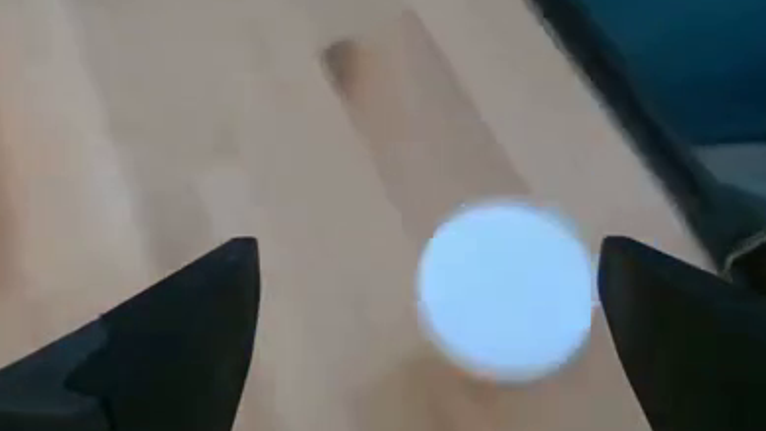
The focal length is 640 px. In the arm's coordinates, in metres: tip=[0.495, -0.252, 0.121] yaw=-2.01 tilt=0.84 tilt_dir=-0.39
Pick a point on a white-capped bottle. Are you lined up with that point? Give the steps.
White-capped bottle: pixel (509, 292)
Where the gripper would land, going straight down: (431, 338)
Gap right in the picture ≈ 0.020 m
Gap up in the picture ≈ 0.012 m
Picture right, in the arm's axes = (cos(yaw), sin(yaw)) = (cos(-2.01), sin(-2.01)) = (-0.425, -0.905)
Picture up, in the arm's axes = (-sin(yaw), cos(yaw)) = (0.905, -0.425)
Move = gap right · picture right + gap up · picture up = 0.020 · (-0.425, -0.905) + 0.012 · (0.905, -0.425) = (0.002, -0.023) m
Target = tip + move = (0.495, -0.252) + (0.002, -0.023) = (0.497, -0.275) m
Distance to move = √(0.002² + (-0.023)²) = 0.023 m
Lined up (within 0.02 m)? 0.023 ≥ 0.02, so no
